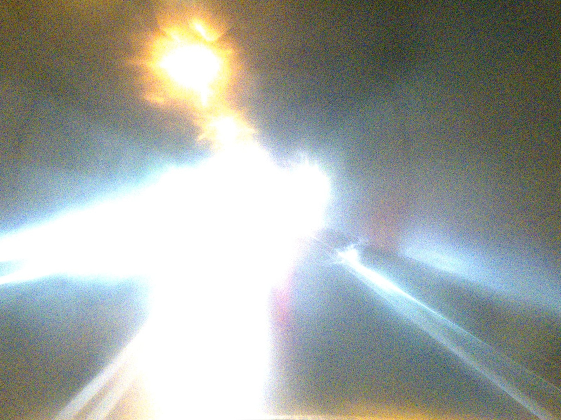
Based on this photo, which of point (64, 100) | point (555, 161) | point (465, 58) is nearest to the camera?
point (555, 161)

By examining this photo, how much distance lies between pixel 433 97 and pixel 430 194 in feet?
7.46

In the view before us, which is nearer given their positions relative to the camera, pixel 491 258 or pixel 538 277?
pixel 538 277

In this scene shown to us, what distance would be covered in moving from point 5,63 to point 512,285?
1141 cm

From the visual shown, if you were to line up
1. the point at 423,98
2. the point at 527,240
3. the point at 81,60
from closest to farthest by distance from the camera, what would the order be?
the point at 527,240 < the point at 423,98 < the point at 81,60

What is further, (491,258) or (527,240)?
(491,258)

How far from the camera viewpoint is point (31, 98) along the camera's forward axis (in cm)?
1512

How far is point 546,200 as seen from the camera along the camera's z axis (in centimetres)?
780

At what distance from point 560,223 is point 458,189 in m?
4.04

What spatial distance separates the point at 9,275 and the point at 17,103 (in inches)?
197

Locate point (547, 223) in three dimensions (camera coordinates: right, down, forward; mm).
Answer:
(3626, 177, 7675)

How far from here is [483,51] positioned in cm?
928

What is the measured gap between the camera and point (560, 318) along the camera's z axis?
675cm

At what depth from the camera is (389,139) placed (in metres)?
17.3

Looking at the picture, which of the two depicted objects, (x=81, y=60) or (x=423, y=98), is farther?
(x=81, y=60)

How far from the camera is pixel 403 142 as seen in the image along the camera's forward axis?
15.8 meters

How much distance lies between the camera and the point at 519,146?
28.2 feet

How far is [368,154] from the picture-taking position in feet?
67.6

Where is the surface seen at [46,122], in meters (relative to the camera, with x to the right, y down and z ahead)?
(-6.80, -2.41, 16.41)

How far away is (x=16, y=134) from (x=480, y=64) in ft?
37.6

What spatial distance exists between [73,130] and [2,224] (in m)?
5.72

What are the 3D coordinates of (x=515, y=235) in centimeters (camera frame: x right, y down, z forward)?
(357, 37, 858)

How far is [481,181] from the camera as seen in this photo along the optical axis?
1006cm
